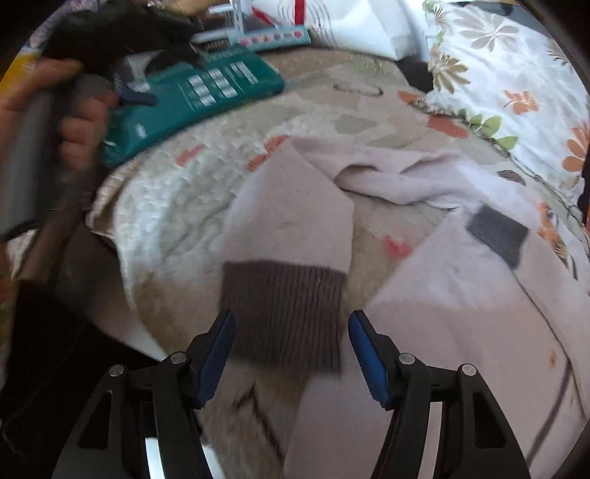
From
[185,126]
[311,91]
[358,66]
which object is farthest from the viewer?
[358,66]

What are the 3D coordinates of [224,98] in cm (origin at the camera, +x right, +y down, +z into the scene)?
(-11.1, -25.4, 29.9)

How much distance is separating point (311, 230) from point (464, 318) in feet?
0.438

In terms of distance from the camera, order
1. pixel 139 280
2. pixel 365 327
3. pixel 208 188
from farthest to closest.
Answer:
pixel 208 188, pixel 139 280, pixel 365 327

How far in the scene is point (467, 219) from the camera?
0.594ft

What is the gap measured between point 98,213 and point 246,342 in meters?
0.300

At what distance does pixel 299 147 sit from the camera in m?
0.198

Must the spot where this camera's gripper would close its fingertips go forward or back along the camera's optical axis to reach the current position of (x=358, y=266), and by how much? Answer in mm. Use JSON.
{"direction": "forward", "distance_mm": 25}

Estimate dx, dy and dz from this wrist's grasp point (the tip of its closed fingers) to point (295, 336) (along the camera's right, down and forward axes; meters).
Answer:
(0.001, 0.014, 0.002)

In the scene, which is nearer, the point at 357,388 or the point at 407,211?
the point at 357,388

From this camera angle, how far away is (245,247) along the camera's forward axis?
0.164m

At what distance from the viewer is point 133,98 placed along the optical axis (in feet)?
0.508

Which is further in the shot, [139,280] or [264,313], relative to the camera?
[139,280]

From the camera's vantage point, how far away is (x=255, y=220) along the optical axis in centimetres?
17.0

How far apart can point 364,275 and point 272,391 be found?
0.315 feet

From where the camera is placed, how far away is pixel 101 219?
0.265 meters

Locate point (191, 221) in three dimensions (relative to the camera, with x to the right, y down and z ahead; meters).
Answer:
(-0.091, -0.029, 0.193)

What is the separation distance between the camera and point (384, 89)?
1.231ft

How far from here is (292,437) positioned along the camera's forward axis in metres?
0.097

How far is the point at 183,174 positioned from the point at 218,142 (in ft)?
0.218

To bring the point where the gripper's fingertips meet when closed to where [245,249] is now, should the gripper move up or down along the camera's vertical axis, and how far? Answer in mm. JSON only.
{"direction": "up", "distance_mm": 39}

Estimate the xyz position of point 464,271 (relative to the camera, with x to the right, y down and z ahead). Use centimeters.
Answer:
(14.2, 1.5, 14.7)

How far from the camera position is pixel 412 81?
0.423 m

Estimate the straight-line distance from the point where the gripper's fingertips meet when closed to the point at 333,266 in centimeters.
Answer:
4.5

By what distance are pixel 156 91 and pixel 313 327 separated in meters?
0.451

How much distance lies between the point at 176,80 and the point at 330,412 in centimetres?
50.8
